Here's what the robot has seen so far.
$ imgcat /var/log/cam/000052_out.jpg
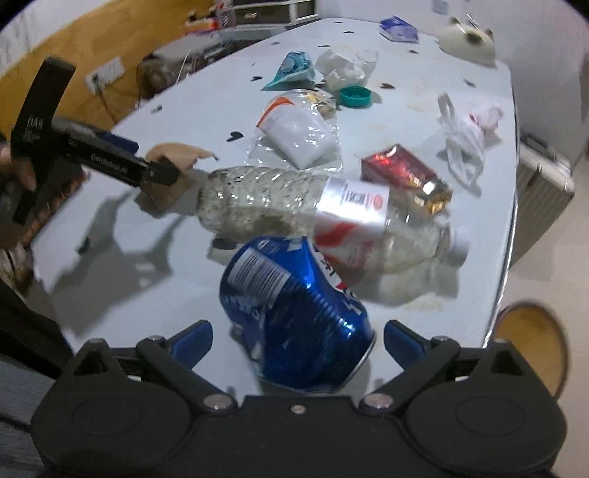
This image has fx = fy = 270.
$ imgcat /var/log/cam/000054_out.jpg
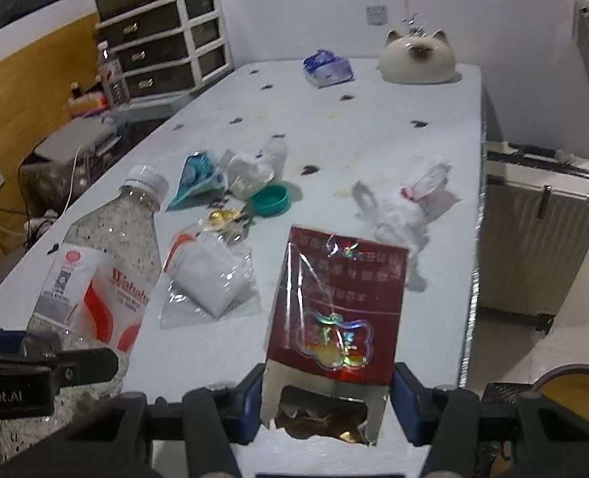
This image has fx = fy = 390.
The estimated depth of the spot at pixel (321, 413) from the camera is 12cm.
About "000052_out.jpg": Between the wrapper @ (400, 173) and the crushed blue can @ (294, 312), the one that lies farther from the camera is the wrapper.
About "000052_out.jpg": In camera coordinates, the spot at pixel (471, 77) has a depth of 45cm.
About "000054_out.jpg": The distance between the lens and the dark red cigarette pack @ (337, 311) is 13cm.
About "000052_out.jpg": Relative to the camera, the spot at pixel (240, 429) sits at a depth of 5cm.
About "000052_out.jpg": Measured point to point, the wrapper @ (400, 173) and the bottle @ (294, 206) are 13cm apart.
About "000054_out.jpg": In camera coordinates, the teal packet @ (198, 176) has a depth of 55cm.
